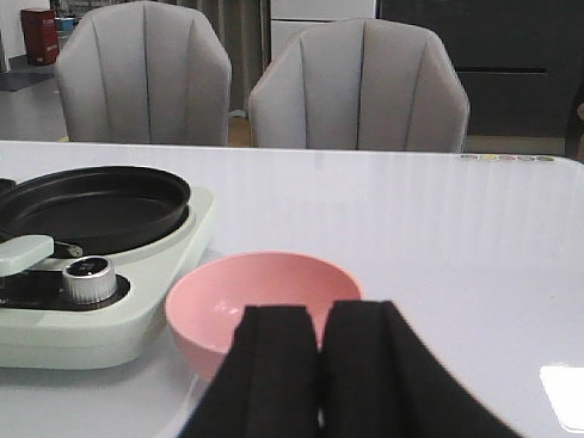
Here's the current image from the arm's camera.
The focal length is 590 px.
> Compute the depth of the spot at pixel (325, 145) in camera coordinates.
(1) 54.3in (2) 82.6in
1
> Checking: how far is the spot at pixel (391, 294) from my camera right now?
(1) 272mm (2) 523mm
2
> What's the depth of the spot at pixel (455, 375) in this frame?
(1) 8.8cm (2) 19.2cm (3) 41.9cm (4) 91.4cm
3
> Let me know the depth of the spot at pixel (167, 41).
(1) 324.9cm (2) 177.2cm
2
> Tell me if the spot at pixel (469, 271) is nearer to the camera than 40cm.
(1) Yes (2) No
2
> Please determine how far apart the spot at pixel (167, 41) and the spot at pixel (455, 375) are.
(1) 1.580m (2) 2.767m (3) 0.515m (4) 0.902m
1
